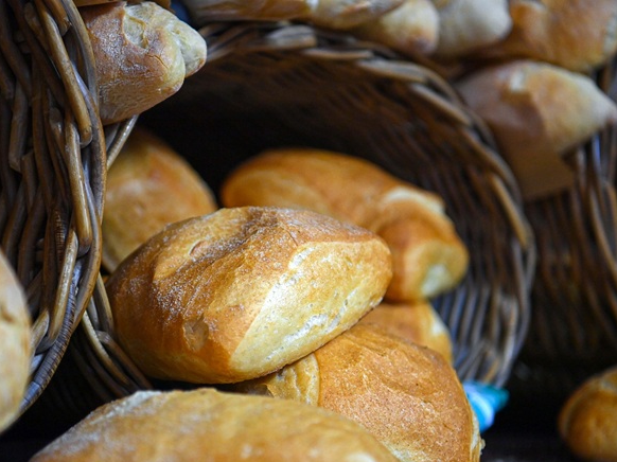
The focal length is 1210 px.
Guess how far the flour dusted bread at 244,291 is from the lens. Somewhere near 66.2 cm.
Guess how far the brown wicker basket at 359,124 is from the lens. Somewhere near 95.8 cm.
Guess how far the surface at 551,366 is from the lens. Somewhere near 109.9 cm.
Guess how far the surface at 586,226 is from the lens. Somewhere near 97.5 cm.
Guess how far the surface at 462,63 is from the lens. Somewhere near 95.3 cm.
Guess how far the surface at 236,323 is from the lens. Somewhere near 65.1 cm.
